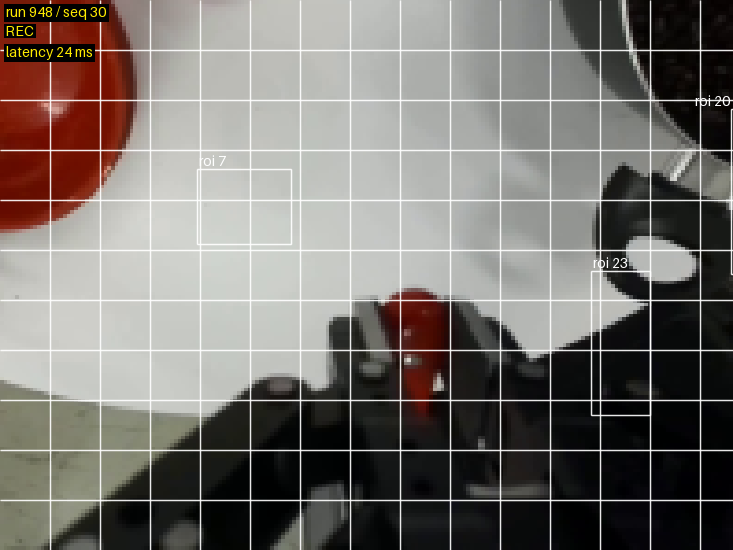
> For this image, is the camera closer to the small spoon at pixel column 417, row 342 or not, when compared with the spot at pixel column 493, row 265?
yes
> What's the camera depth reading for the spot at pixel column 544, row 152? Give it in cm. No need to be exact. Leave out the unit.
41
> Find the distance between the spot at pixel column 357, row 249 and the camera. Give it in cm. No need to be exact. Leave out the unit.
44
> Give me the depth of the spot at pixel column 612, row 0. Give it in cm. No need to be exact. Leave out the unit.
27
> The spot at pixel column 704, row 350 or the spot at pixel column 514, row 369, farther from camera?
spot at pixel column 704, row 350
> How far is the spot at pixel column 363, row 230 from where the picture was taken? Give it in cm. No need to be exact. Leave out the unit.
43
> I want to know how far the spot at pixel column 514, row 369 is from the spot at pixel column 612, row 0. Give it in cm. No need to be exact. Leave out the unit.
20
